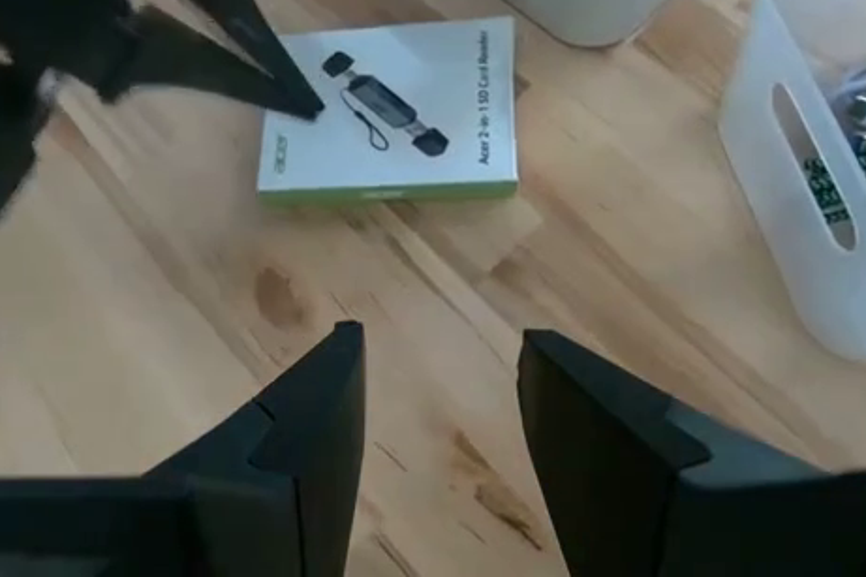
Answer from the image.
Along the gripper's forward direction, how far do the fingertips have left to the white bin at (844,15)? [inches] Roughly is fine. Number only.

7

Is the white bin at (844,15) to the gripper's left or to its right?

right

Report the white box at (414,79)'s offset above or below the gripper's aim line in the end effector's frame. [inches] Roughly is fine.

up 1

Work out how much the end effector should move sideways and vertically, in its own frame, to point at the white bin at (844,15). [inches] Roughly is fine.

right 7, up 2

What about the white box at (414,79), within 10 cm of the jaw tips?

no

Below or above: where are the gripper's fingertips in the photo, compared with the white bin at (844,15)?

below

